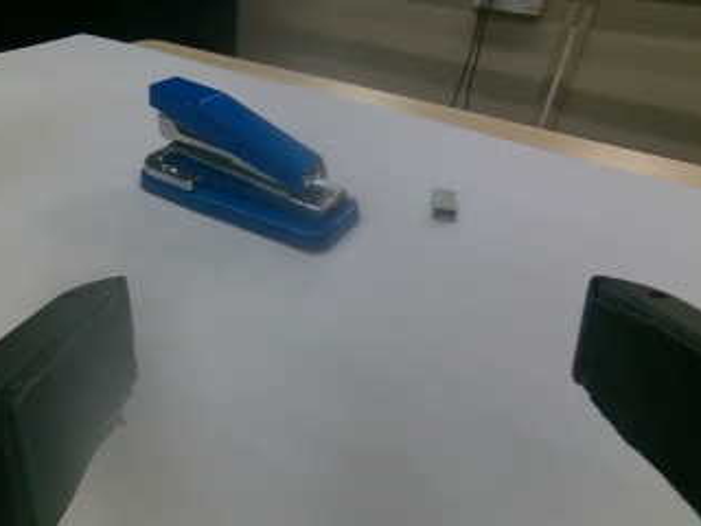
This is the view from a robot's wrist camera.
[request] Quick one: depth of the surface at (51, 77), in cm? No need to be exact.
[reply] 43
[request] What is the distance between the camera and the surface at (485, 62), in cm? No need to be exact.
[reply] 136
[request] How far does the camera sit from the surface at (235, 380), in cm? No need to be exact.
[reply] 18
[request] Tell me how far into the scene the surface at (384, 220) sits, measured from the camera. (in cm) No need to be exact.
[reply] 28
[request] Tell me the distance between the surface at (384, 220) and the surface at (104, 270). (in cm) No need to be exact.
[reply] 15
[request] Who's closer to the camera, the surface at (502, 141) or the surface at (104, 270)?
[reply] surface at (104, 270)
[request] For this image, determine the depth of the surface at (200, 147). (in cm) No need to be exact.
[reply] 27
